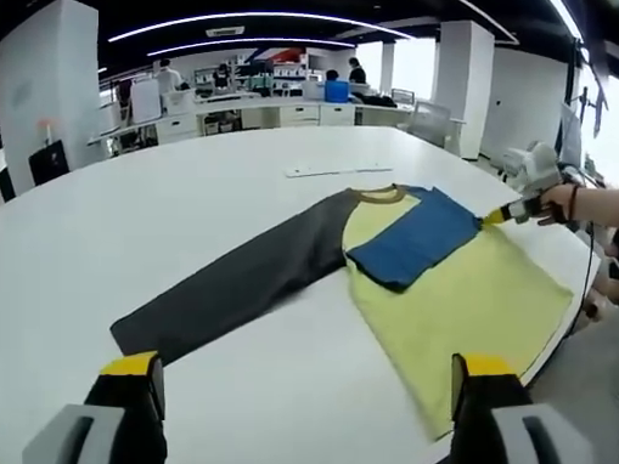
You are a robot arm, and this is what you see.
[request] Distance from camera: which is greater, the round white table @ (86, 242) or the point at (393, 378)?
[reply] the round white table @ (86, 242)
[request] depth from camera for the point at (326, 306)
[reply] 27.3 centimeters
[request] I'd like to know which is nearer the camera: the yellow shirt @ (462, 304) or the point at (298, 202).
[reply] the yellow shirt @ (462, 304)
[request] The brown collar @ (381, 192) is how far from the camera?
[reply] 52.4 centimeters
